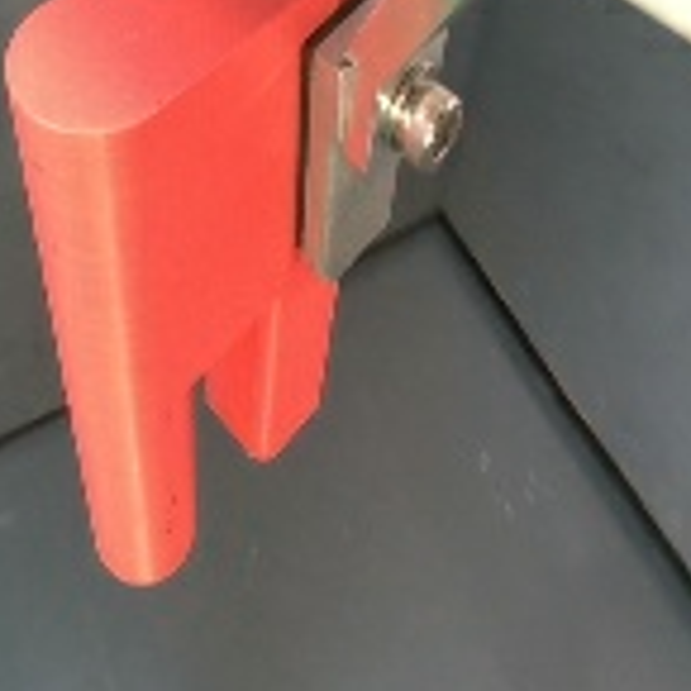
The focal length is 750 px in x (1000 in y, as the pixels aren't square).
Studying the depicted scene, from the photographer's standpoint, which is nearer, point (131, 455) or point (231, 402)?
point (131, 455)

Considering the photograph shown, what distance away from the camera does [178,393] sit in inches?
5.47

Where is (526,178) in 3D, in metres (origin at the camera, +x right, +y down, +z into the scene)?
(0.099, -0.069, 0.425)

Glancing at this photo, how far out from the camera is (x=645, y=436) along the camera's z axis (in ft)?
1.26

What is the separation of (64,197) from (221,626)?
0.831 feet

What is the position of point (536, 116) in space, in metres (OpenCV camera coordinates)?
(0.104, -0.095, 0.426)

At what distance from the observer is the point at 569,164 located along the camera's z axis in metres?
0.41

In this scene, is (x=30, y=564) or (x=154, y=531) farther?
(x=30, y=564)

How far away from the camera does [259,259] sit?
138mm

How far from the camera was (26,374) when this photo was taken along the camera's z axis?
339mm

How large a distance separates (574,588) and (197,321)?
0.28 metres

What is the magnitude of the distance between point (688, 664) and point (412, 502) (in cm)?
13.3

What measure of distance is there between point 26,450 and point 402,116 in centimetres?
28.8

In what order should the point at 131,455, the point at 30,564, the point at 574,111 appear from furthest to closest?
the point at 574,111, the point at 30,564, the point at 131,455

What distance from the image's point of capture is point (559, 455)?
397 mm

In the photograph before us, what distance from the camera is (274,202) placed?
0.13 meters

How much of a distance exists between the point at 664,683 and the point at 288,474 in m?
0.18

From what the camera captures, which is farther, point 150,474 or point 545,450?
point 545,450

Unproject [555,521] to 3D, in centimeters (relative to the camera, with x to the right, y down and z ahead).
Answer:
(10.1, 6.4, 37.9)

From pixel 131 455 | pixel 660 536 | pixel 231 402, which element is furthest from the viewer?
pixel 660 536

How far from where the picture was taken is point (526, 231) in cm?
42.2

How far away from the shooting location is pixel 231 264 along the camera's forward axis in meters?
0.13

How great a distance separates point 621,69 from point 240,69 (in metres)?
0.35
